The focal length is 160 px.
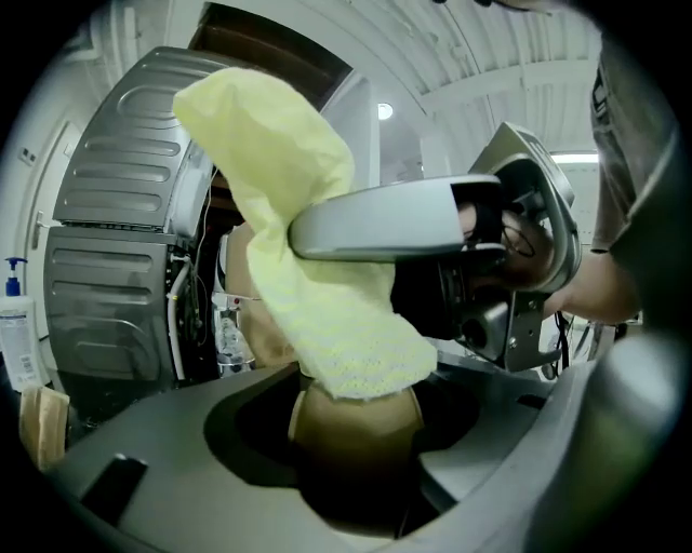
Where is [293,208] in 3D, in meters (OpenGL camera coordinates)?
(-0.031, 0.039, -0.091)

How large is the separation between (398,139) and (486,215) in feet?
9.545

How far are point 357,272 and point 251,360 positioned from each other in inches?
6.03

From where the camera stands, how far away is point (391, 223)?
0.236 feet

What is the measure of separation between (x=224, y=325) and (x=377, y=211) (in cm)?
26.2

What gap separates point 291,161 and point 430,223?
0.075 m

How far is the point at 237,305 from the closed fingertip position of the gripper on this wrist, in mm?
206

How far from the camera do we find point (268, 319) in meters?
0.325

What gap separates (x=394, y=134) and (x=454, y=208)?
280.3cm

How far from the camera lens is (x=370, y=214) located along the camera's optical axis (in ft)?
0.244

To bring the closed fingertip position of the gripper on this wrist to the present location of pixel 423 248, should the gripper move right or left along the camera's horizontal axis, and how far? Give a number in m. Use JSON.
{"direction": "right", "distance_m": 0.027}

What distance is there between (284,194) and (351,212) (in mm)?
41

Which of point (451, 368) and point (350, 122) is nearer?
point (451, 368)

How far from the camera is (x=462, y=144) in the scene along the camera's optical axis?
1.586 meters

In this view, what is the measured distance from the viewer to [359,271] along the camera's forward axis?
0.086 m

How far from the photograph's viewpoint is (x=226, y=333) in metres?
0.198

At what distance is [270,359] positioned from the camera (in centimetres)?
33.2

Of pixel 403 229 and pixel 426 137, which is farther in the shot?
pixel 426 137

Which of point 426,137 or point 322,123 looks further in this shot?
point 426,137

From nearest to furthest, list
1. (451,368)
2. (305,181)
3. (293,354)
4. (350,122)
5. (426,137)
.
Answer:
(451,368) → (305,181) → (293,354) → (350,122) → (426,137)

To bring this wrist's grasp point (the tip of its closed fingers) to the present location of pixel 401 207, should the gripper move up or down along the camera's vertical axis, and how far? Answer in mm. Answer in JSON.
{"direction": "up", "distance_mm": 84}

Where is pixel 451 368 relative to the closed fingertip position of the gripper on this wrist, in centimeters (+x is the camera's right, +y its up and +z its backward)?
(3.6, 1.3, 5.4)

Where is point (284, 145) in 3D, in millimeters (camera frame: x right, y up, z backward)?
(-30, 63, -65)

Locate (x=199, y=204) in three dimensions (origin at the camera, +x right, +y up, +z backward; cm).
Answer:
(-61.3, 29.4, -51.5)

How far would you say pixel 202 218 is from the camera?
661 millimetres

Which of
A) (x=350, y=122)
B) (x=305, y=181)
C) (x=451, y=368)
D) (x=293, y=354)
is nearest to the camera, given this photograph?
(x=451, y=368)

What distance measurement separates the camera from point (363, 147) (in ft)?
2.862
